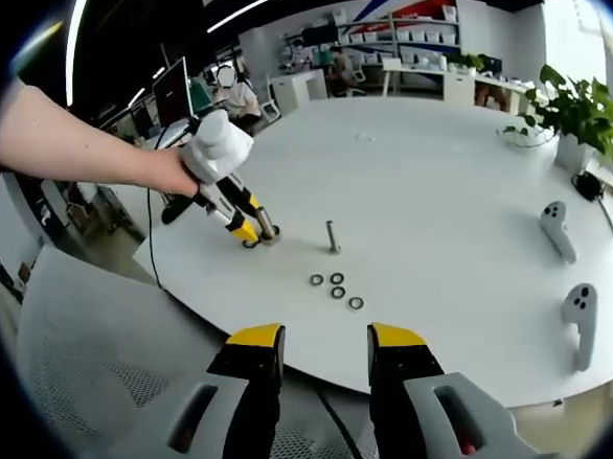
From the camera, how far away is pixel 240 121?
2159 mm

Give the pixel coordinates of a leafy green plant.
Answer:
(581, 108)

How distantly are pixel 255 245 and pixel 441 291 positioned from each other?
302 millimetres

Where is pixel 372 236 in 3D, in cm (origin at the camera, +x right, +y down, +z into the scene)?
(10.3, 1.1, 33.3)

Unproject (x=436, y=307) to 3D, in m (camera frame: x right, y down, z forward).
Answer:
(0.158, 0.097, 0.226)

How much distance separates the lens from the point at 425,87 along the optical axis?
11.407ft

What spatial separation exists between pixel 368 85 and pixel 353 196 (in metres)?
4.749

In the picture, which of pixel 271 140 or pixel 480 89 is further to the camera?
pixel 480 89

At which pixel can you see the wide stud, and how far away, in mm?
[266, 224], 351 mm

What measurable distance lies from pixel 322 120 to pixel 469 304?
0.800 m

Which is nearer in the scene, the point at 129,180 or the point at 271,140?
the point at 129,180

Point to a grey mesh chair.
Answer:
(101,343)

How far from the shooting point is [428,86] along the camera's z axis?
342.1 cm

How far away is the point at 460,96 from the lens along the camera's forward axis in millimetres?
1829

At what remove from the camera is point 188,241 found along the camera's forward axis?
44.4 centimetres

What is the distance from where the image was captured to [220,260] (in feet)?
1.231

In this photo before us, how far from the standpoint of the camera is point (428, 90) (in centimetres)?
349.0

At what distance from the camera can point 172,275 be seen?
1.245 ft

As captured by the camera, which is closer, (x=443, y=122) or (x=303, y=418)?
(x=303, y=418)

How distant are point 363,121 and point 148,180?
0.710m
